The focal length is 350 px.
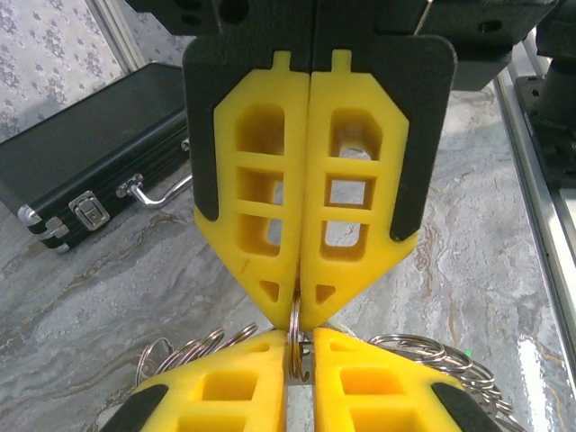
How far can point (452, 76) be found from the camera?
0.208ft

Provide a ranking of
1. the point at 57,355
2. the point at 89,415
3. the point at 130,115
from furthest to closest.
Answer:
the point at 130,115 > the point at 57,355 > the point at 89,415

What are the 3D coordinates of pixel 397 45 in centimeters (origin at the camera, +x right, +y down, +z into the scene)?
(1.9, -3.1, 6.3)

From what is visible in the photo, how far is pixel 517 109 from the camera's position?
1.322ft

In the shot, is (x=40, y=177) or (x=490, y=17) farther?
(x=40, y=177)

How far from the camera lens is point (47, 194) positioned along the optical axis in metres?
0.34

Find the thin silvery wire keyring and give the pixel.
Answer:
[296, 346]

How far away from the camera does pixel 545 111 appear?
1.169 feet

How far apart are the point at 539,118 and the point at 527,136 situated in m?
0.02

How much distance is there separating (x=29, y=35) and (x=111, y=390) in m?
0.65

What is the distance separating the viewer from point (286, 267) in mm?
83

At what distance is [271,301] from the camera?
8.7 cm

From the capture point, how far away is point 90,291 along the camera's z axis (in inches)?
13.11

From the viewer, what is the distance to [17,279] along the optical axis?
1.191ft

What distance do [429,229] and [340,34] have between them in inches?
10.71

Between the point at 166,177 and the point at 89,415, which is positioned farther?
the point at 166,177

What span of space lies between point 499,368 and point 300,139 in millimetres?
227

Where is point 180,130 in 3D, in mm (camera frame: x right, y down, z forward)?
(-134, -103, 423)
